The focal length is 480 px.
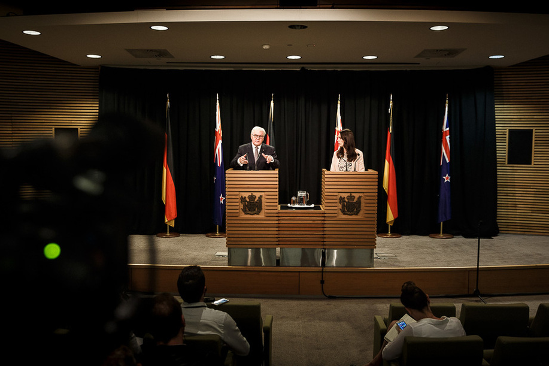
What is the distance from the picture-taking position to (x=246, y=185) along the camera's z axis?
577 cm

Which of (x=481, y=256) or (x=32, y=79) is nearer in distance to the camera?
(x=481, y=256)

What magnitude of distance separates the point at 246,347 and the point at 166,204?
5.00 metres

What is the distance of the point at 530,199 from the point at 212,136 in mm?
5600

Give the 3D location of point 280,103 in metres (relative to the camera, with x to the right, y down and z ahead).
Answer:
(0.10, -1.36, 8.22)

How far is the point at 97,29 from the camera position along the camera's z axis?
18.3 feet

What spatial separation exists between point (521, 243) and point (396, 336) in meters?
5.48

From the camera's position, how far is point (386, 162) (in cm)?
791

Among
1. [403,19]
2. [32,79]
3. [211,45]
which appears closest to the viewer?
[403,19]

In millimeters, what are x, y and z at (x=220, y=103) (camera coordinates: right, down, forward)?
(-931, -1375, 8243)

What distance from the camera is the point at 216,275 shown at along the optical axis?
5.83m

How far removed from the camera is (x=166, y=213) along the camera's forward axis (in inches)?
304

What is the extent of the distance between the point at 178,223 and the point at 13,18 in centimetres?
411

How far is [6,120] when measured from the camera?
787cm

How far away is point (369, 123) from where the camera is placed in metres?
8.30

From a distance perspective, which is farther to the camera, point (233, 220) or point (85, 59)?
point (85, 59)

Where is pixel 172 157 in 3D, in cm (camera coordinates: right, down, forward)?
(-166, -41, 772)

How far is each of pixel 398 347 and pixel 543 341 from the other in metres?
0.80

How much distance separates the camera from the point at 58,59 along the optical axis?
26.8 ft

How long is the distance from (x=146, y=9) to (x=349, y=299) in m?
4.19

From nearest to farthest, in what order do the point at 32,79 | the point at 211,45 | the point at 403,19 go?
the point at 403,19 < the point at 211,45 < the point at 32,79

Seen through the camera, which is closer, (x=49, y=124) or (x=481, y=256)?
(x=481, y=256)

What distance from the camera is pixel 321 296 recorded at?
584 centimetres
